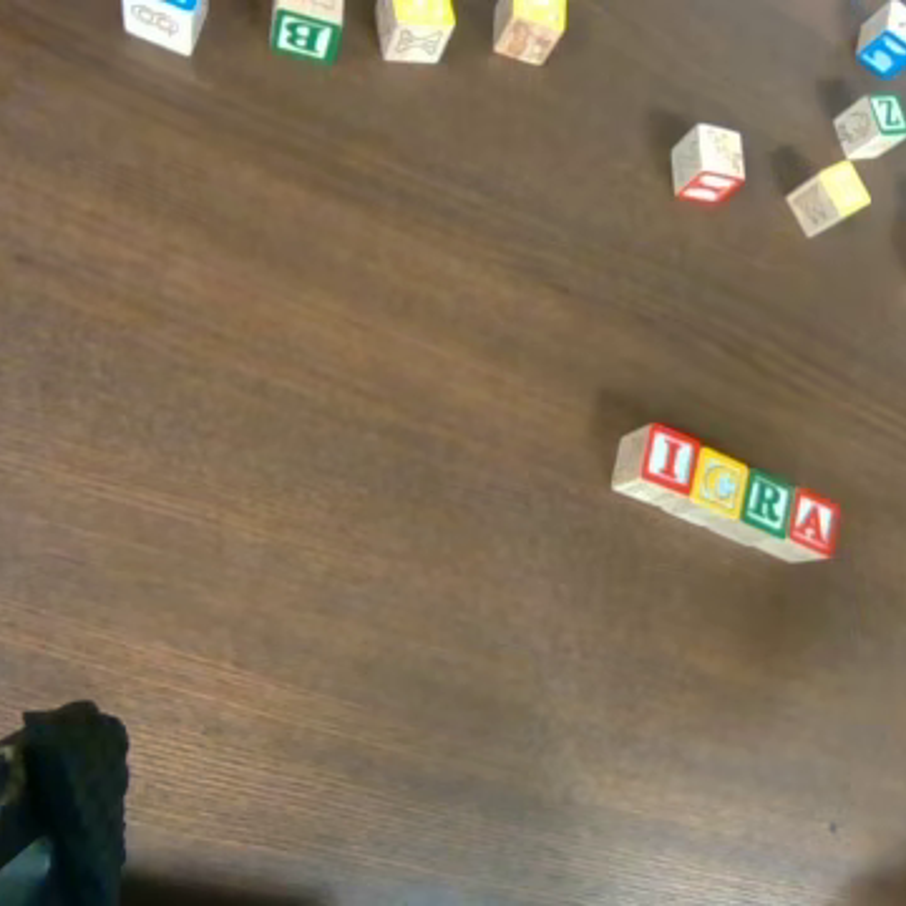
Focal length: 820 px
| range to the wooden block @ x=524, y=49 (cm) | 45.1 |
